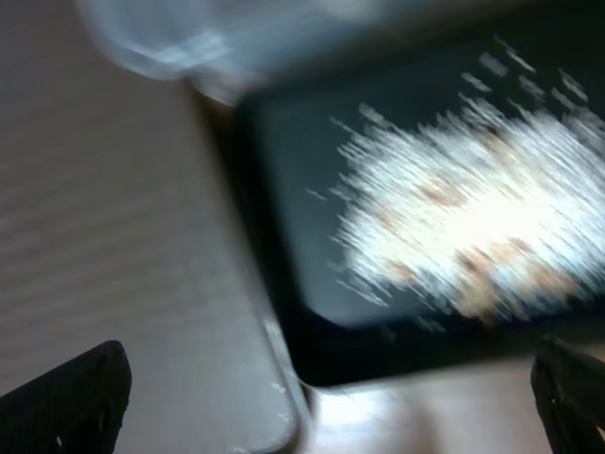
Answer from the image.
Operator: Is the spot at pixel (330, 182) at less than 0.4 metres from the camera?
(1) No
(2) Yes
Robot: 2
Operator: Quick one: depth of the spot at pixel (359, 435)?
(1) 0.304 metres
(2) 0.174 metres
Robot: 1
Operator: Relative to the spot at pixel (446, 78), how far back does the spot at pixel (121, 288) sit?
(1) 0.072 metres
(2) 0.037 metres
Robot: 1
Operator: What is the depth value of the spot at pixel (282, 102)?
(1) 0.522 metres
(2) 0.367 metres
(3) 0.258 metres
(4) 0.181 metres
Robot: 3
Operator: distance from camera to the spot at pixel (400, 399)?
(1) 0.550 metres
(2) 0.292 metres
Robot: 2
Operator: Please give distance of the spot at pixel (121, 288) from the spot at pixel (282, 102).
(1) 0.181 metres
(2) 0.380 metres
(3) 0.087 metres
(4) 0.041 metres
Robot: 1
